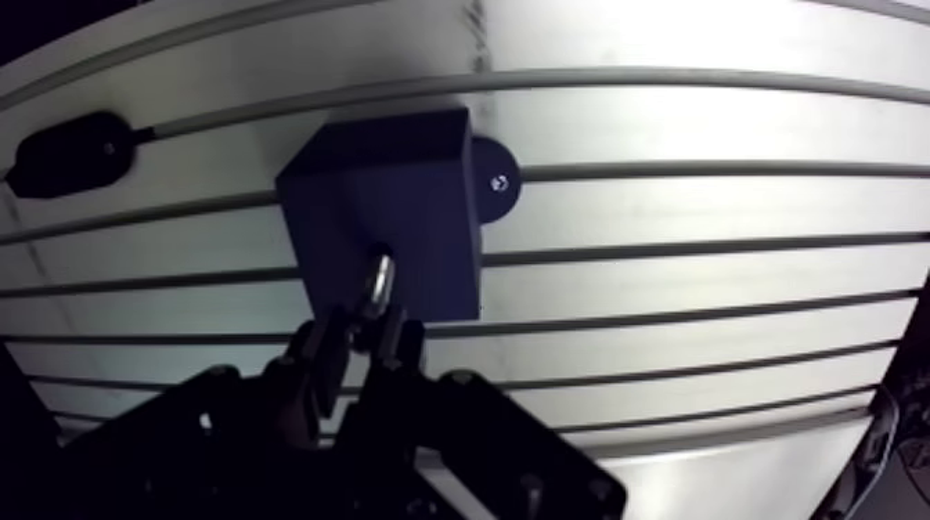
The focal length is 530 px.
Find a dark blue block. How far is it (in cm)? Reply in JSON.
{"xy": [375, 188], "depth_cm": 19.8}
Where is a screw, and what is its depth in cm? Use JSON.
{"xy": [498, 181], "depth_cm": 25.5}
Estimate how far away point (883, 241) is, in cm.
27.6
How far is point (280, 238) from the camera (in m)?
0.29
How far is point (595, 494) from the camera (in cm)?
9.0
